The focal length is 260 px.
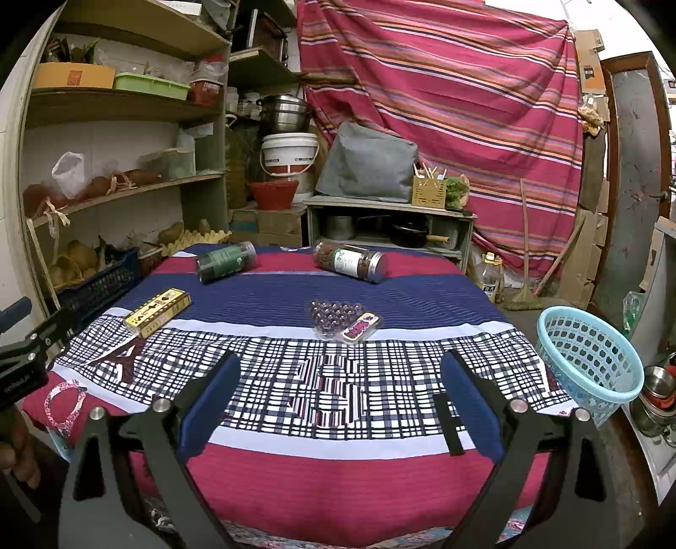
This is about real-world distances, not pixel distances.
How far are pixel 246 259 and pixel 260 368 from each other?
301 millimetres

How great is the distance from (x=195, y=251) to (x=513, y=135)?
170.7 centimetres

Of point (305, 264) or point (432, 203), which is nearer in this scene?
point (305, 264)

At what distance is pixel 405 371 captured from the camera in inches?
10.73

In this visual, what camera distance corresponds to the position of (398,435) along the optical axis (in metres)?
0.197

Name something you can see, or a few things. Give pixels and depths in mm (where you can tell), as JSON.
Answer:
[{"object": "yellow-brown box", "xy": [157, 312], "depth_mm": 332}, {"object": "light blue basket", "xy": [587, 359]}, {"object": "white label", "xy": [351, 262], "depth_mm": 486}, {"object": "clear blister tray", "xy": [343, 321]}, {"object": "striped curtain", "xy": [444, 106], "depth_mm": 1144}, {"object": "green label", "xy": [226, 260], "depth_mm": 487}]

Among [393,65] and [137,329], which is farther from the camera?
[393,65]

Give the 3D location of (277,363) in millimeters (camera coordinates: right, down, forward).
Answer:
(-73, 101, 288)

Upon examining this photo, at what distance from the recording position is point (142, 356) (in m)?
0.256

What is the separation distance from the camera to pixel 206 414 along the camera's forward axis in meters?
0.072

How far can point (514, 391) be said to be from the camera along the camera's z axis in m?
0.221

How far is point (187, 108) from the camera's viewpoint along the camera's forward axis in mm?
701

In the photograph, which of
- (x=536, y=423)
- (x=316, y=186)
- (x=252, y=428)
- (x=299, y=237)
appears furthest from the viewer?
(x=316, y=186)

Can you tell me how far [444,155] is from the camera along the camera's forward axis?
1.265m

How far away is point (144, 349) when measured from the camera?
0.281 m

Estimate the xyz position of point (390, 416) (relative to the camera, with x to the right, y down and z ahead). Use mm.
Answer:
(48, 131, 219)

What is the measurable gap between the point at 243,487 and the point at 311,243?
1.096 metres

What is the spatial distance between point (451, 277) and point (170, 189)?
3.845 feet
